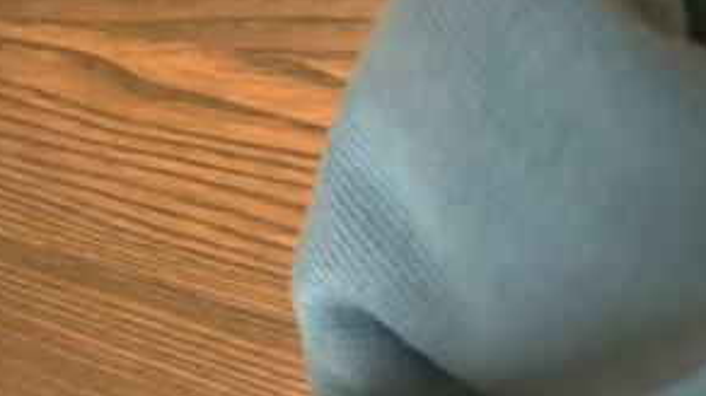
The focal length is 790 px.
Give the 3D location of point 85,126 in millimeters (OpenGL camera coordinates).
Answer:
(-74, 20, -223)

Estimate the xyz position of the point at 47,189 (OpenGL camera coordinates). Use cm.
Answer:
(-9.1, 0.3, -24.1)

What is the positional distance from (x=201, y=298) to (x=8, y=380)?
0.366ft

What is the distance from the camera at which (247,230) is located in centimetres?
20.9

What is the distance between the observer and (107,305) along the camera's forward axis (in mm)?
249

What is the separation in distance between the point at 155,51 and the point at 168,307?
3.07 inches

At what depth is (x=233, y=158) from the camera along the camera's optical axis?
20.2cm

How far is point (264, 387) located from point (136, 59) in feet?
0.32

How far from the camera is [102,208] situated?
0.23 metres

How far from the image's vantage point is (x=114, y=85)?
0.21 meters

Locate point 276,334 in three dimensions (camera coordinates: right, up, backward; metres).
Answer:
(-0.020, -0.037, -0.218)

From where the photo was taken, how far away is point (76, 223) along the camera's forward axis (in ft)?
0.79

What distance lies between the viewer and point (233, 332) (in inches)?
8.90

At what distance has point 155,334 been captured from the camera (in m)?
0.24

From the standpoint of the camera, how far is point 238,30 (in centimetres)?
18.6
